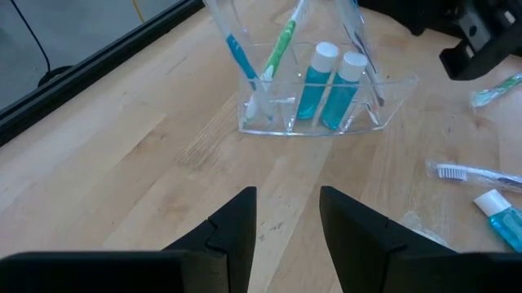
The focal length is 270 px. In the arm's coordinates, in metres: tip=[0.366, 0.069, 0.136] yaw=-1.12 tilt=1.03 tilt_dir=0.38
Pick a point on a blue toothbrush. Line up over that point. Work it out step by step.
Blue toothbrush: at (240, 57)
Spot straight below the gripper: (256, 276)
Offset right in the image ≈ -0.025 m
Offset up in the image ≈ 0.151 m
Image right, in the arm's axes = (cos(yaw), sin(yaw)) = (cos(-1.12), sin(-1.12)) = (0.436, -0.900)
Image up, in the arm's axes = (-sin(yaw), cos(yaw)) = (0.900, 0.436)
Move = offset right · image right + offset up · image up = -0.025 · (0.436, -0.900) + 0.151 · (0.900, 0.436) = (0.125, 0.088) m
Goal = tip + move = (0.366, 0.069) + (0.125, 0.088) = (0.491, 0.157) m
Distance to move = √(0.125² + 0.088²) = 0.153 m
Lined up before moving (within 0.02 m)? 0.153 ≥ 0.02, so no
